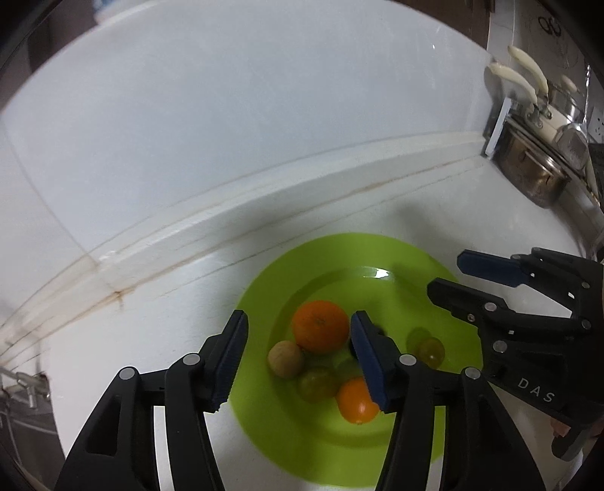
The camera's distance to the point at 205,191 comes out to 20.0 centimeters.
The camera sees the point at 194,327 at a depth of 18.8 centimeters.
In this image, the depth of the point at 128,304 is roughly 20.0 centimeters.
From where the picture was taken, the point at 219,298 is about 20.5 centimeters away.
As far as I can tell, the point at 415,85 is 20.0 centimeters from the camera.
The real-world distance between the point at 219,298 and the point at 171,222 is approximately 8.7 centimeters.
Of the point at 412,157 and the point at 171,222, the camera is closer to the point at 171,222.
